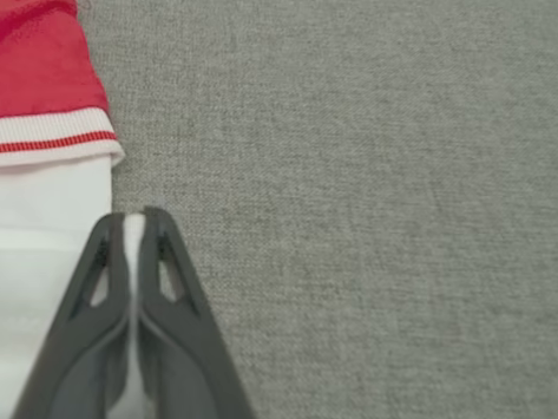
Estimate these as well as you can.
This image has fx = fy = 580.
Tell me the distance from the camera to point <197, 131>. I need it in m. A rough figure will do. Just the number.
0.16
How far into the scene is point <546, 413>, counting from the camera, in m? A rough figure will do. Just the number.
0.14
Please compute the straight-line distance between point <314, 170> and point <197, 131>. I need it in m. A rough figure will do. Just the number.
0.03
In the actual world, point <89, 211> is how far from point <546, 413>, in m? A rough figure will do. Just the number.
0.11
Who's closer to the camera, point <314, 170> or point <543, 418>?
point <543, 418>
Estimate depth: point <90, 143>. I need it in m. A rough figure will do. Just the number.
0.14
Distance of point <89, 211> from the lens, in m? A rough figure will do. Just the number.
0.13
Checking: how far is point <94, 115> from my camera right now, in m? A rough figure will do. Just the number.
0.15
